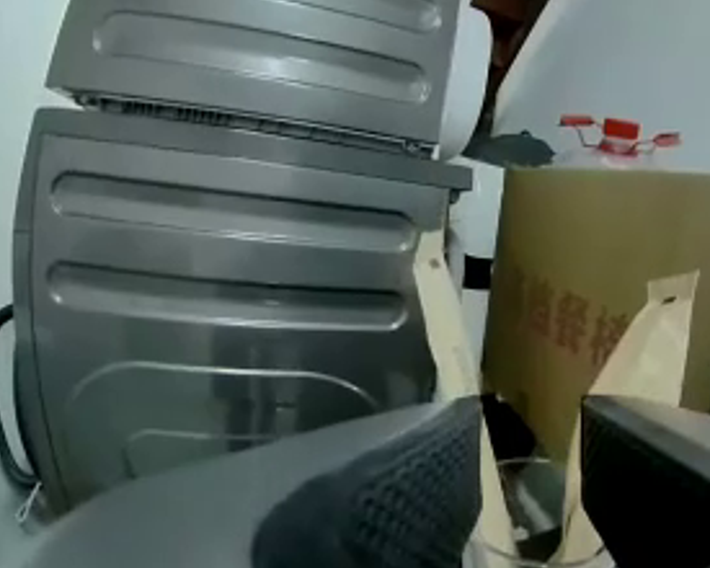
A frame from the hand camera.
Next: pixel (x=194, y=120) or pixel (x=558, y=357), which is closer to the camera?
pixel (x=194, y=120)

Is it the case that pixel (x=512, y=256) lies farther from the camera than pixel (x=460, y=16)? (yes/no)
Yes

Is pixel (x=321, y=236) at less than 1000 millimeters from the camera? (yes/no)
Yes

